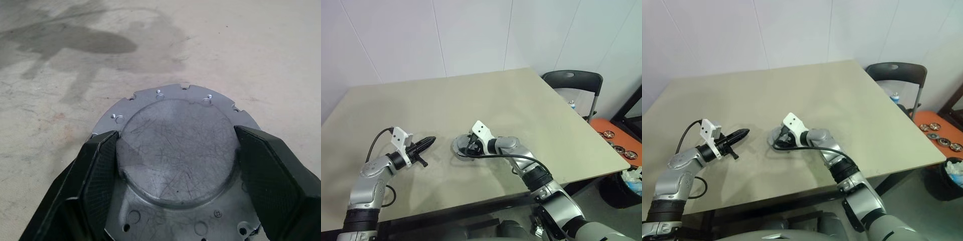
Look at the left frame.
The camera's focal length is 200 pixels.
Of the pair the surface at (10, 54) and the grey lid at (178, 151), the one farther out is the surface at (10, 54).
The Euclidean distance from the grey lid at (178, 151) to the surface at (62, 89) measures 10.6 cm.
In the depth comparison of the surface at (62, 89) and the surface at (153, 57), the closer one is the surface at (62, 89).
